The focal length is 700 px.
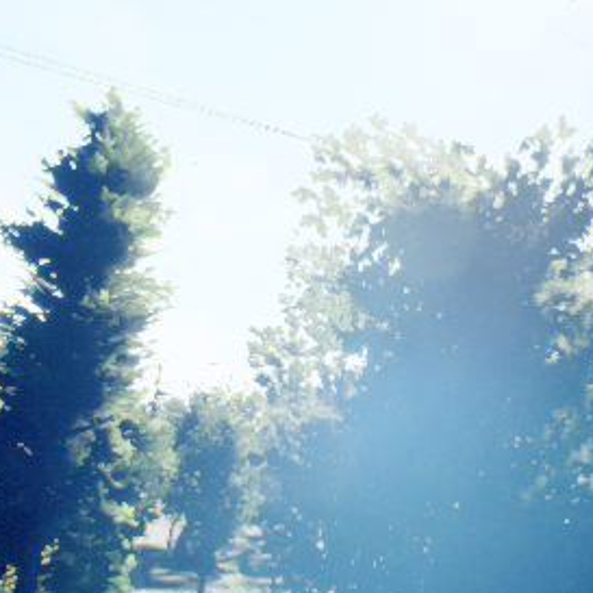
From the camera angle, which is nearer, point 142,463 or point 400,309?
point 400,309

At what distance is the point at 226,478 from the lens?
22.7m

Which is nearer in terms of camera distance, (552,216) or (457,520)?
(457,520)

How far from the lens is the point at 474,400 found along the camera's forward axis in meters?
4.74

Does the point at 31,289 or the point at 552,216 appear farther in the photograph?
the point at 31,289

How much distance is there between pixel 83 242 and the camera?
19.5 metres

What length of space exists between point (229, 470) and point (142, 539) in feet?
66.5

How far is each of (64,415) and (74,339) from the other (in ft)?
7.34

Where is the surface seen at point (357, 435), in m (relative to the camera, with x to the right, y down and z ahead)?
(0.47, 1.04, 5.08)

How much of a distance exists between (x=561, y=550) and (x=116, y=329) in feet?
54.8

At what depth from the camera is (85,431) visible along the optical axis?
18.4 metres

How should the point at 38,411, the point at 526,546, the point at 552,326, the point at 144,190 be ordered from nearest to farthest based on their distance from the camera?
the point at 526,546
the point at 552,326
the point at 38,411
the point at 144,190

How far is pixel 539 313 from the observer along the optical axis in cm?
517

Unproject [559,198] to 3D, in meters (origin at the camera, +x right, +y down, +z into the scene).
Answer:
(1.89, -0.68, 4.80)

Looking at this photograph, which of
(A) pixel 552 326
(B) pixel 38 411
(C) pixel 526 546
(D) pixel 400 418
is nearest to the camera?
(C) pixel 526 546

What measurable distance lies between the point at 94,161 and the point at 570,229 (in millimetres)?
17119

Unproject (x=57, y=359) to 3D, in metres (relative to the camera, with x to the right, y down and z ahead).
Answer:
(-6.41, 1.81, 19.86)

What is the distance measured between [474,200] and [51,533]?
15.3m

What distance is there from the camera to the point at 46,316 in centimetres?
1878

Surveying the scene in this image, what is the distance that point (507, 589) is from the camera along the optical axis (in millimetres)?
4092

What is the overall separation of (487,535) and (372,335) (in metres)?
1.49

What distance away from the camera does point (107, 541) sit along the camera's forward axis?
19.1m

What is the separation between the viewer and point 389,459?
4.38 m
